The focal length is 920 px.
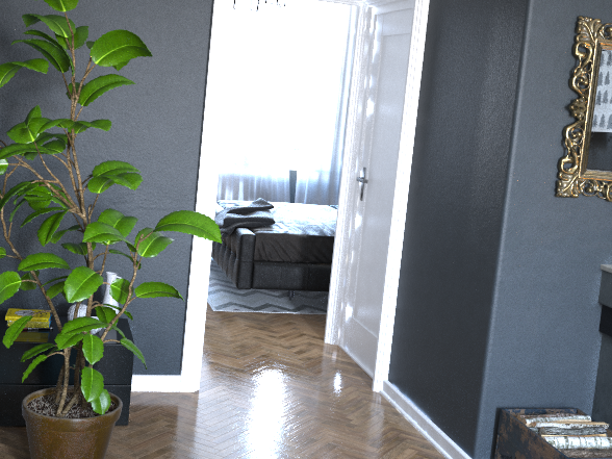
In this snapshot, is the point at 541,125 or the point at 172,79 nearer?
the point at 541,125

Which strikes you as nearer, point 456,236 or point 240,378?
point 456,236

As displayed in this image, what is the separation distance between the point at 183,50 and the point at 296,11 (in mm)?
4917

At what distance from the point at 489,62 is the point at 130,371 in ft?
7.01

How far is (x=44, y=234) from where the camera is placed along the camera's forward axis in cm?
336

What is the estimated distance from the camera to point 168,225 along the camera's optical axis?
11.2ft

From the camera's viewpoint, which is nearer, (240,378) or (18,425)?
(18,425)

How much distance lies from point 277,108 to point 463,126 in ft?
17.1

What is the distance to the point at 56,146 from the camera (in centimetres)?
357

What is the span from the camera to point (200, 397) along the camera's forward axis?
15.6 feet

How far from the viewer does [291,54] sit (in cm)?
933

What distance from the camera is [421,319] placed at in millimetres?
4712

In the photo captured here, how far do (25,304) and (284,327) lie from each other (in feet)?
7.10

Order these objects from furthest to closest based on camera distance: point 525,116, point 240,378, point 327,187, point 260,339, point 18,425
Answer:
point 327,187
point 260,339
point 240,378
point 18,425
point 525,116

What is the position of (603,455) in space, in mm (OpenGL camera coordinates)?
(1156, -877, -3611)

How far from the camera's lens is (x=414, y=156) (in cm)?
490

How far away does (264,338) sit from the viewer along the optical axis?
5996 millimetres

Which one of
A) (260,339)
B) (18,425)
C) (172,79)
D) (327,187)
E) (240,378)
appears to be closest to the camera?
(18,425)

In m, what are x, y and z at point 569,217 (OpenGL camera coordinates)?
(1.15, 0.05, -4.00)

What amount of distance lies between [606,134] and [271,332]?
290 centimetres

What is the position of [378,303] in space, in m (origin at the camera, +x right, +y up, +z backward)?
(0.42, -0.43, -5.41)

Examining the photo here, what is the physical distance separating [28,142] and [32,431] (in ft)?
3.59

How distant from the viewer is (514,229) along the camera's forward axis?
3.94m
